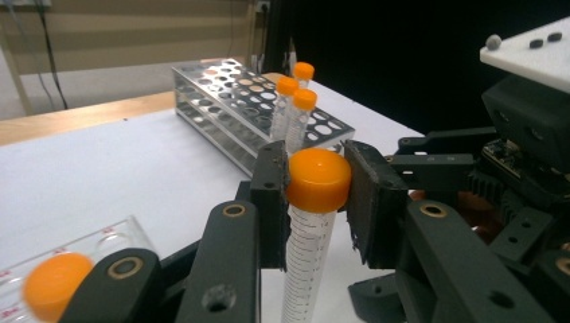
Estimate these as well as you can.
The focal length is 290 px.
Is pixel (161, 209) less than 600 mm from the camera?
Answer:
Yes.
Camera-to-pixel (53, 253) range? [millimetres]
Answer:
161 mm.
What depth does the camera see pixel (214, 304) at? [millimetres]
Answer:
46 mm.
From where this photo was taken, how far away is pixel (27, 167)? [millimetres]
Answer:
307 mm.
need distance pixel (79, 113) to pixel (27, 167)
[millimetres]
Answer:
157 mm.
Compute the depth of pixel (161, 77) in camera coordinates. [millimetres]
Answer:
2202 mm.
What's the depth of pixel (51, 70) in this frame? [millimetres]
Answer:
1250 mm.
